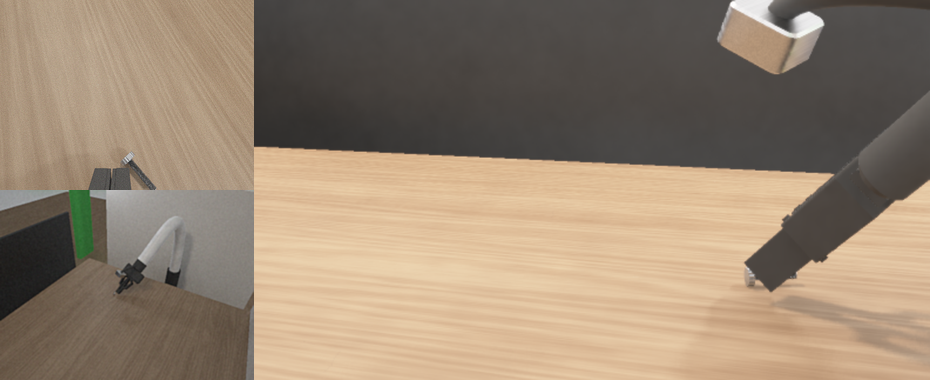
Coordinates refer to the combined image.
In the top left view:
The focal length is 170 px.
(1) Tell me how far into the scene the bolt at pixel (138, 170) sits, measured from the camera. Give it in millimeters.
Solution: Roughly 124 mm.
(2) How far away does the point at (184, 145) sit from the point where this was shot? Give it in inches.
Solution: Approximately 5.8 in.
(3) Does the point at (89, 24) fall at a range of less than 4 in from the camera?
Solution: No.
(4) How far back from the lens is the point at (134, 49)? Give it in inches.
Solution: 7.3 in or so.
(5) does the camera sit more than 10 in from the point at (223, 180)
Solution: No.
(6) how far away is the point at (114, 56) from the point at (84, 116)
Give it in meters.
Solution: About 0.070 m, straight-line.
